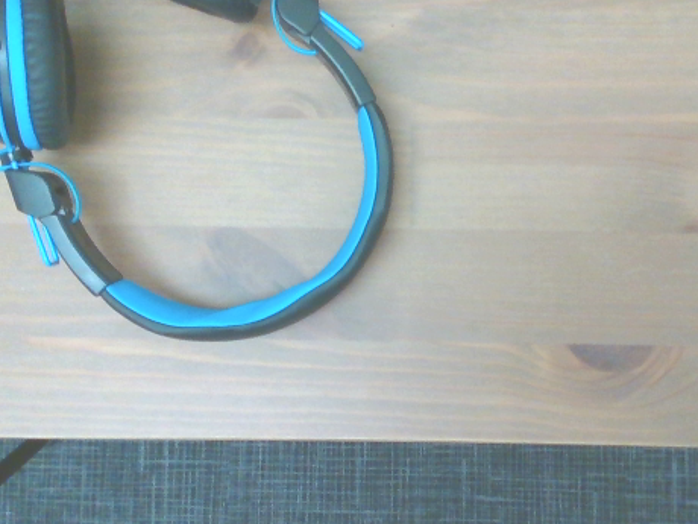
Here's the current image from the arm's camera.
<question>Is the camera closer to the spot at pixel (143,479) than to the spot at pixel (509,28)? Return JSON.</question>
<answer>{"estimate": false}</answer>
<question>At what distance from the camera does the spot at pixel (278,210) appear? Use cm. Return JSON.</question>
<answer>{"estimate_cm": 37.8}</answer>
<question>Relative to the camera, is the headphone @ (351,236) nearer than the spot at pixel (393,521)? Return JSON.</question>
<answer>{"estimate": true}</answer>
